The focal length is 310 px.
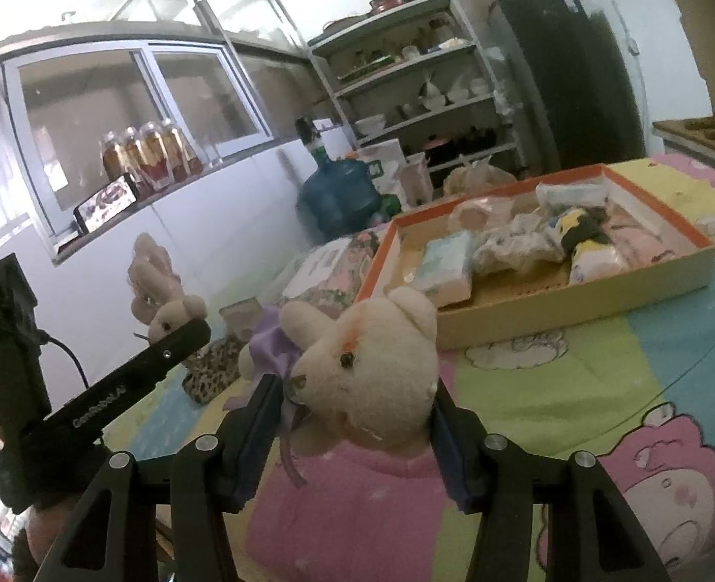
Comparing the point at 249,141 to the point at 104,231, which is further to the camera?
the point at 249,141

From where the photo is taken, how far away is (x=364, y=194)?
107.2cm

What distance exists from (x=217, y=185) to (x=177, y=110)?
0.327 m

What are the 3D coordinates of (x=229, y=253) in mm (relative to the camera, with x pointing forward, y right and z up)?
(738, -321, 96)

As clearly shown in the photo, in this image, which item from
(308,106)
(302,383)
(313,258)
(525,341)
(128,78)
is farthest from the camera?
(308,106)

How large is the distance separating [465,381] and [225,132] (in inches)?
45.92

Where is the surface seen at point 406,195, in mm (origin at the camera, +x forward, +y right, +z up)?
(1431, 233, 454)

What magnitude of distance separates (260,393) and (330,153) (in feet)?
5.277

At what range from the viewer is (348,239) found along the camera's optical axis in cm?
33.8

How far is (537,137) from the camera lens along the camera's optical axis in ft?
5.311

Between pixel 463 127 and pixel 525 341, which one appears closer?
pixel 525 341

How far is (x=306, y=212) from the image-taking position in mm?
1144

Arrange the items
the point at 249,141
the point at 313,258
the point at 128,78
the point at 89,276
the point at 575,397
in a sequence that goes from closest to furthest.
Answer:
the point at 575,397 < the point at 313,258 < the point at 89,276 < the point at 128,78 < the point at 249,141

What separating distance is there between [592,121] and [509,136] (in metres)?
0.574

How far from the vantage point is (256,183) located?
907 mm

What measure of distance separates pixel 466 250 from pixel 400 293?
166 mm

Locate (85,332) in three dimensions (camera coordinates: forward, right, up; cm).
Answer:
(36.9, -44.7, -6.4)

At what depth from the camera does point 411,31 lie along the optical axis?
1613mm

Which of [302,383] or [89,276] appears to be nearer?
[302,383]

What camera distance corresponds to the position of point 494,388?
0.170m

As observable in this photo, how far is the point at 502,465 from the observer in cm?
6.6

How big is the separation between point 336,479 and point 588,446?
14.2 centimetres

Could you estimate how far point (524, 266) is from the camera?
0.224 meters
